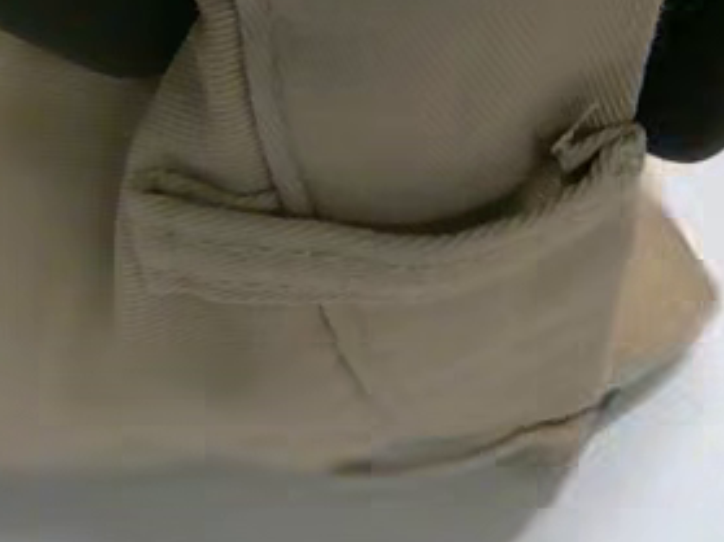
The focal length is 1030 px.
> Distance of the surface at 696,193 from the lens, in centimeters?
Approximately 57.0 cm.
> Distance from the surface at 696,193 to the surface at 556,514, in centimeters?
That's roughly 22.6 cm.
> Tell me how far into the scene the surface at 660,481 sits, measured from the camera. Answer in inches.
Roughly 17.8 in.
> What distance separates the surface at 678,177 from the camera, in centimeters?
Looks like 57.8 cm.
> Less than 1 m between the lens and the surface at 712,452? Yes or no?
Yes.
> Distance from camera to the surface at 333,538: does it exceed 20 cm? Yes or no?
Yes.
